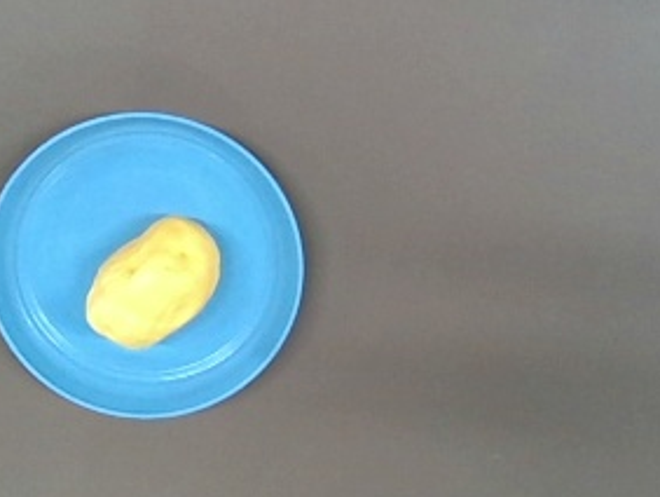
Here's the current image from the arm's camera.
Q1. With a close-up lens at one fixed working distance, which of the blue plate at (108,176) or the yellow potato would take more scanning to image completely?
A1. the blue plate

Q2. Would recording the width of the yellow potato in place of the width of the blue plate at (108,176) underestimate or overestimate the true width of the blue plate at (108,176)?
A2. underestimate

